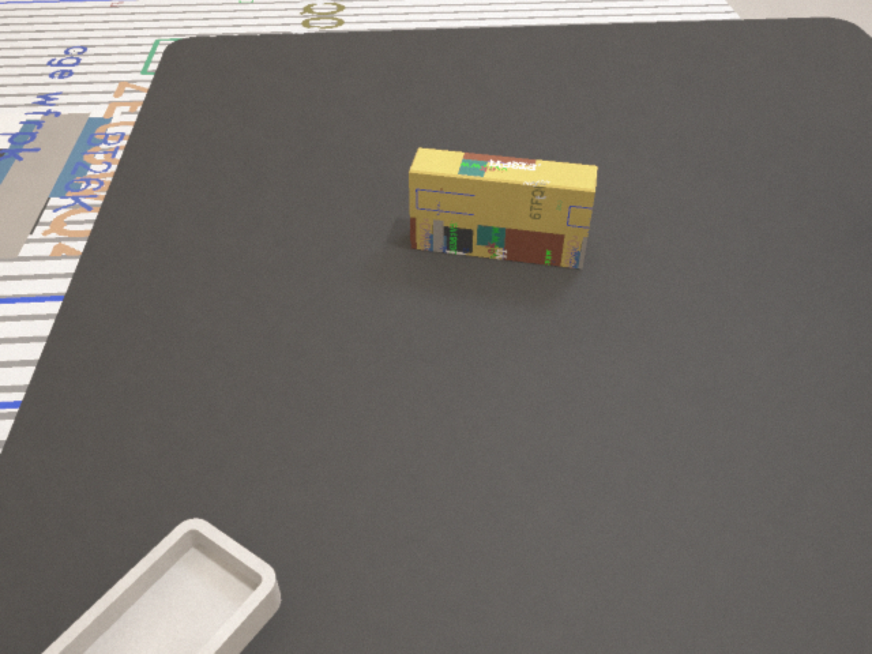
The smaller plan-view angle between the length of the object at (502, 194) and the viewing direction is 79°.
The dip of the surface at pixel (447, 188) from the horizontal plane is 90°.
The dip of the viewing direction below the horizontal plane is 43°.
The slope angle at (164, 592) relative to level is 0°.
